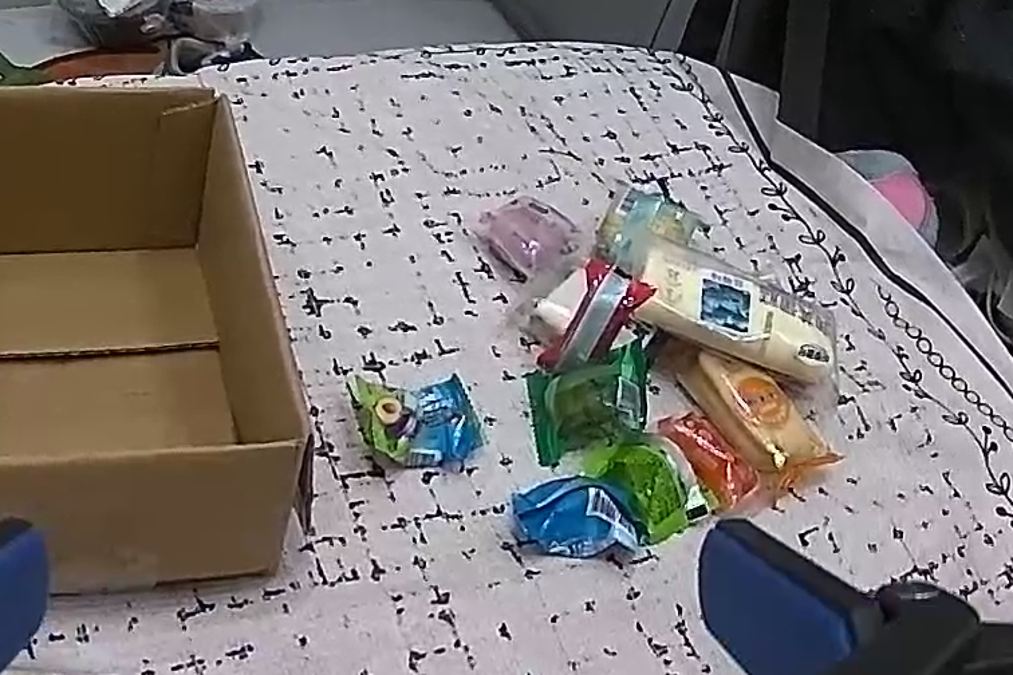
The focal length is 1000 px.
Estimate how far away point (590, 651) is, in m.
0.381
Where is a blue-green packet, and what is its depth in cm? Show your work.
Position in the image: (421, 422)
Edges: (357, 421), (480, 425)
Span in pixels = √((480 − 357)² + (425 − 421)²) = 123 px
Physical span ≈ 5.6 cm
Distance from the camera = focal length × physical span / span in pixels = 1000 × 5.6 / 123 = 45.5 cm
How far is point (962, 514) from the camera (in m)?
0.458
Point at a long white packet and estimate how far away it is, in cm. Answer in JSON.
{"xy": [736, 315], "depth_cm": 48.3}
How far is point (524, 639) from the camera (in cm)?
37.7
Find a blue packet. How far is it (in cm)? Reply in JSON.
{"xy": [568, 516], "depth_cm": 40.7}
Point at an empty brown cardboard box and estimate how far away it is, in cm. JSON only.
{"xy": [66, 469], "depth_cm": 29.5}
